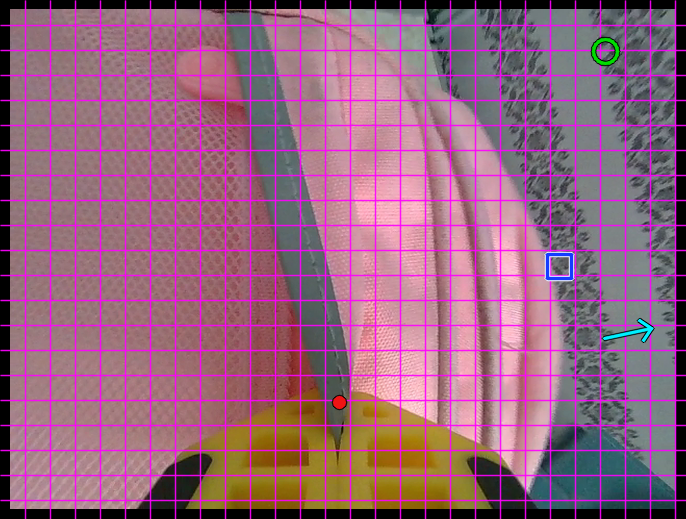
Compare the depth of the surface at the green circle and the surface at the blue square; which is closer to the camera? the surface at the green circle
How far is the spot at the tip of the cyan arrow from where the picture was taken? Roughly 0.538m.
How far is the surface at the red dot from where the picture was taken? Approximately 0.078m.
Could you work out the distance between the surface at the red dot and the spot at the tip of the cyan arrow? My estimate is 0.626m.
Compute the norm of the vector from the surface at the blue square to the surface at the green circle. roughly 0.288m
